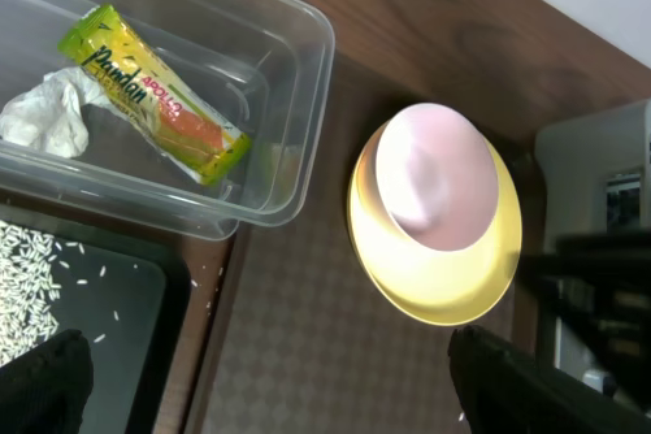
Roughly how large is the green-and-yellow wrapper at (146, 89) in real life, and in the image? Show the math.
Physical size ≈ 13.3 cm
Opposite edges: (78, 24), (229, 169)
Apparent size = √((229 − 78)² + (169 − 24)²) = 209 px
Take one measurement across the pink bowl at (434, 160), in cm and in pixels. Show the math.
Physical size ≈ 11.6 cm
Opposite edges: (437, 104), (437, 248)
Apparent size = 248 − 104 = 144 px
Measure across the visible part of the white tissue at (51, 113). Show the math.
Physical size ≈ 4.7 cm
Opposite edges: (32, 89), (83, 151)
Apparent size = √((83 − 32)² + (151 − 89)²) = 80 px
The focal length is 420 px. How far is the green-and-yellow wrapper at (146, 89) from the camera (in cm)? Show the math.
Depth = focal length × physical size / apparent size = 420 × 13.3 / 209 = 26.7 cm
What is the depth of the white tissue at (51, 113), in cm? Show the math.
Depth = focal length × physical size / apparent size = 420 × 4.7 / 80 = 24.7 cm
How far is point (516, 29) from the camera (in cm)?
47.2
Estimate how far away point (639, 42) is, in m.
0.53
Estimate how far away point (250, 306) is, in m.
0.31
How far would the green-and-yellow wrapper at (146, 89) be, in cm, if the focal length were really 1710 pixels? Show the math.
Depth = focal length × physical size / apparent size = 1710 × 13.3 / 209 = 108.8 cm
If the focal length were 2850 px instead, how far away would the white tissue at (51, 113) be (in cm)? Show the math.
Depth = focal length × physical size / apparent size = 2850 × 4.7 / 80 = 167.4 cm
